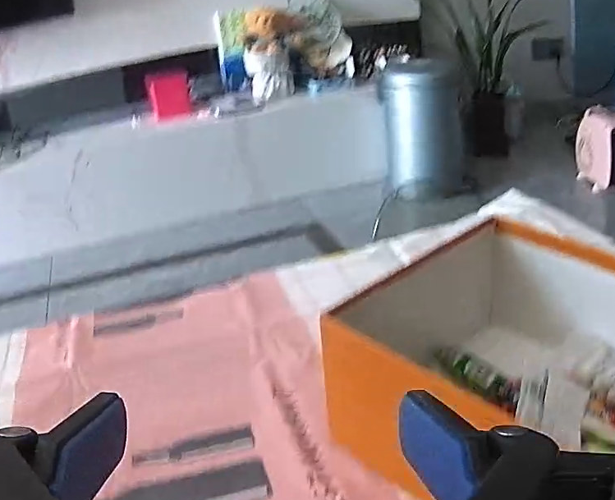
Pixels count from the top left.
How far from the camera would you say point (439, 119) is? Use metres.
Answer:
I'd say 1.765 m.
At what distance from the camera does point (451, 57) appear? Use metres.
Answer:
That's 2.185 m.
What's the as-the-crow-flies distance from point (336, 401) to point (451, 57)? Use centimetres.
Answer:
Roughly 202.5 cm in a straight line.
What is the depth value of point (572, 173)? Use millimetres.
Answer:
It's 1974 mm away.
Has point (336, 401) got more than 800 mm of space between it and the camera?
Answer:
Nope.
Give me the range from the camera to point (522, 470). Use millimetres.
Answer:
Estimated at 87 mm.
